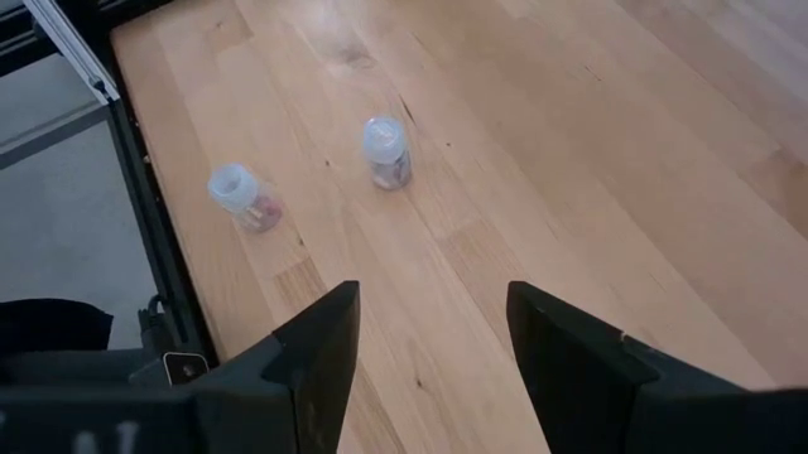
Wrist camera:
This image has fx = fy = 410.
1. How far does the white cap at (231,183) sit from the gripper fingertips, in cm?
24.1 centimetres.
